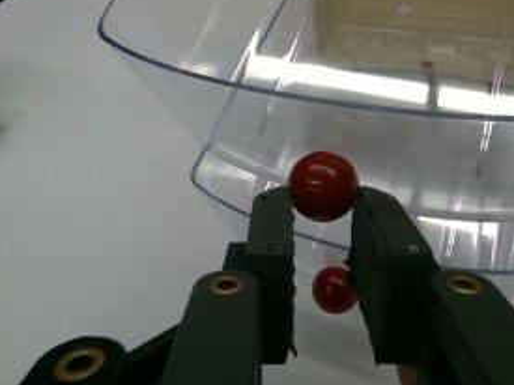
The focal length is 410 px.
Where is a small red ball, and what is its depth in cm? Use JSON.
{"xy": [324, 180], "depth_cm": 10.9}
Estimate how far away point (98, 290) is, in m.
0.201
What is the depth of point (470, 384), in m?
0.055
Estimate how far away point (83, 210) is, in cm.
23.5
